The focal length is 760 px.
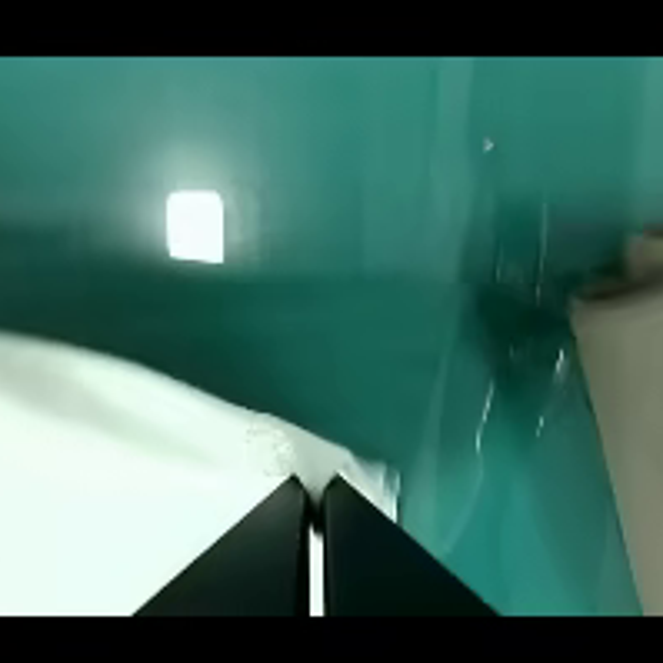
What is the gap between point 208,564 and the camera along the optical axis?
116 millimetres

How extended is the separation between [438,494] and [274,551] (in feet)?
0.92

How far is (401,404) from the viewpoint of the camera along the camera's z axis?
378 mm

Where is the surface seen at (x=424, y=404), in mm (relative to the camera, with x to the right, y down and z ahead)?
(46, 36, 378)

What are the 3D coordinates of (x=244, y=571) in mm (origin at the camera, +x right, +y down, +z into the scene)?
(-13, 37, 114)

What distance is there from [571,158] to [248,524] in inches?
10.96

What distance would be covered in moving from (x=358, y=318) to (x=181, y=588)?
0.27 m

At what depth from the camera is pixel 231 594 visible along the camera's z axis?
0.347 ft

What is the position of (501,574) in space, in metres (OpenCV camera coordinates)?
(0.086, 0.124, 0.389)

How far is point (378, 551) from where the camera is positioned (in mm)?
123

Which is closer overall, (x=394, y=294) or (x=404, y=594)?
(x=404, y=594)

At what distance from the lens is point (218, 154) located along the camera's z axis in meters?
0.36

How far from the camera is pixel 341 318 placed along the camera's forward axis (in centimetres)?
37.4

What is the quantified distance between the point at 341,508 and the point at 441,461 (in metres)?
0.25

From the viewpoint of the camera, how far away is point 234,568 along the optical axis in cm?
11.5

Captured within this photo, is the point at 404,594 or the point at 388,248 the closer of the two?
the point at 404,594

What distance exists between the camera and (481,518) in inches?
15.24

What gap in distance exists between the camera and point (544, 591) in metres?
0.39

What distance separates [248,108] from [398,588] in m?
0.29

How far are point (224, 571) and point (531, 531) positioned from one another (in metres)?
0.30
